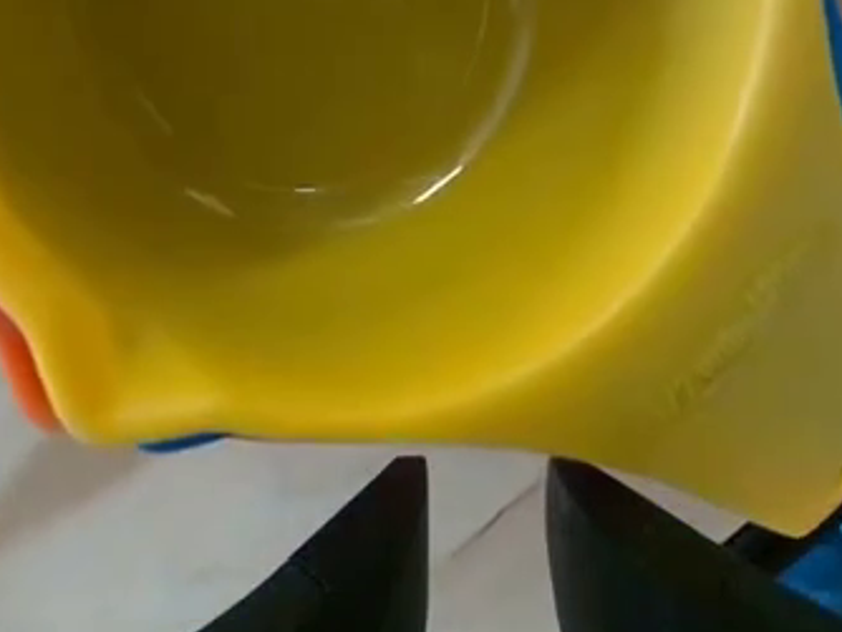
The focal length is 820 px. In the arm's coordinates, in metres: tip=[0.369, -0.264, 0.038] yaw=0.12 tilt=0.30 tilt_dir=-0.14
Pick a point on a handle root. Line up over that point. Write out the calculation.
Handle root: at (719, 436)
Where the gripper would land: (409, 363)
Gap right in the picture ≈ 0.020 m
Gap up in the picture ≈ 0.015 m, ignoring height (the point only appears below the landing spot because of the viewpoint)
Picture right, in the arm's axes = (cos(yaw), sin(yaw)) = (cos(0.12), sin(0.12)) = (0.993, 0.120)
Picture up, in the arm's axes = (-sin(yaw), cos(yaw)) = (-0.120, 0.993)
Move = gap right · picture right + gap up · picture up = 0.020 · (0.993, 0.120) + 0.015 · (-0.120, 0.993) = (0.018, 0.017) m
Target = tip + move = (0.369, -0.264) + (0.018, 0.017) = (0.387, -0.247) m
Length of the move = √(0.018² + 0.017²) = 0.025 m
Already lined up (within 0.02 m)? 0.025 ≥ 0.02, so no
